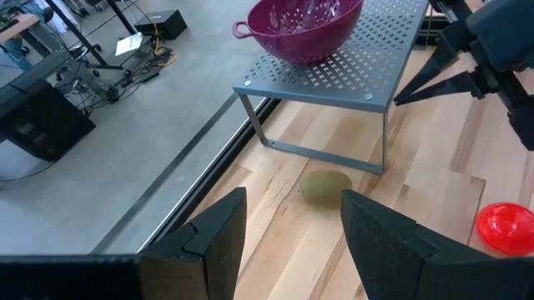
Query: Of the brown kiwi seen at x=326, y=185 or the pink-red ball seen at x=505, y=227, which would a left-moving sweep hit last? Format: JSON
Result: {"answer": "the brown kiwi"}
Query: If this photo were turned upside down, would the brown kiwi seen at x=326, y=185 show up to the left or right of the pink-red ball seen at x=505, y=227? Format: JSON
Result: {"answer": "right"}
